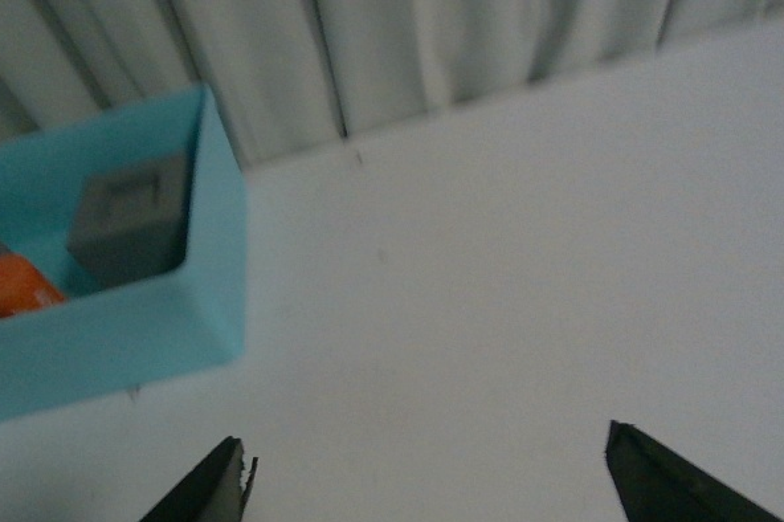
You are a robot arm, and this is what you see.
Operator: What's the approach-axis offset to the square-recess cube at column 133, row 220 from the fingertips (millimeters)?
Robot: Approx. 298 millimetres.
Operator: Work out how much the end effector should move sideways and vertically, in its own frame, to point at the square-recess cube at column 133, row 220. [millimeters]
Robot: It's 178 millimetres to the left and 58 millimetres down.
